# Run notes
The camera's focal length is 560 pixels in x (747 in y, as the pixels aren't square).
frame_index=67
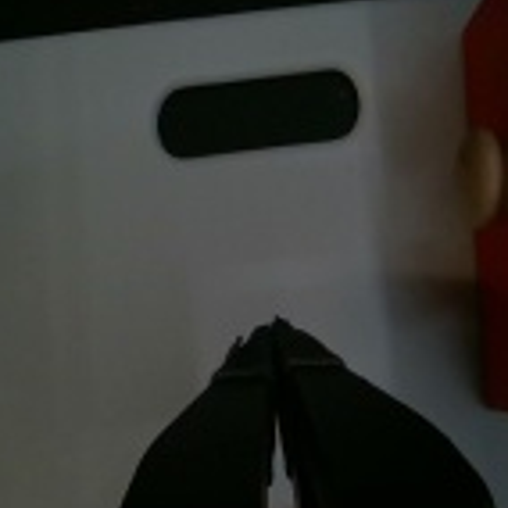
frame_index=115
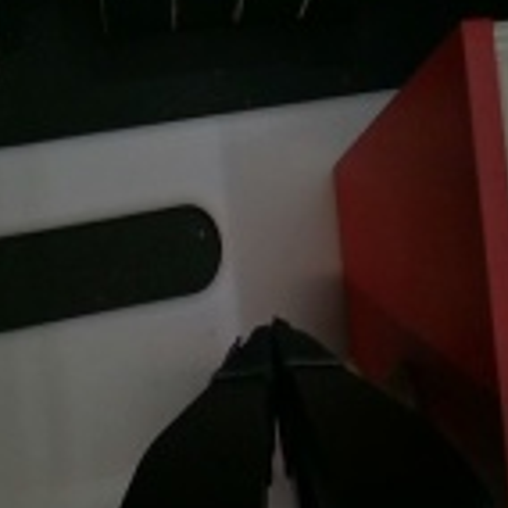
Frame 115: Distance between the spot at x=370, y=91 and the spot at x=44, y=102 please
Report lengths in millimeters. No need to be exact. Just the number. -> 114
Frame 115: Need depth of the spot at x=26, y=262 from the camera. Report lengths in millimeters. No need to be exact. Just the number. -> 177
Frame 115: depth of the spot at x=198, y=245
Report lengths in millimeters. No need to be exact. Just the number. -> 187
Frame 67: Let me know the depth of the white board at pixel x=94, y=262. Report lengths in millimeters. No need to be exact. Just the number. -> 217
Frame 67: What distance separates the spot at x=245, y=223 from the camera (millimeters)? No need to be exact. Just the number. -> 221
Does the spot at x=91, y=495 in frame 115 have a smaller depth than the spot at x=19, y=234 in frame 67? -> yes
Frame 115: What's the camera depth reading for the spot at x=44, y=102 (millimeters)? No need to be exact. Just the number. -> 186
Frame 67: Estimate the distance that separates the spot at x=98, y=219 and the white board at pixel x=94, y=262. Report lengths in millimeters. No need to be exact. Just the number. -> 13
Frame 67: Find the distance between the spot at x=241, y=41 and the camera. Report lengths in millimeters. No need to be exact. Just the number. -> 230
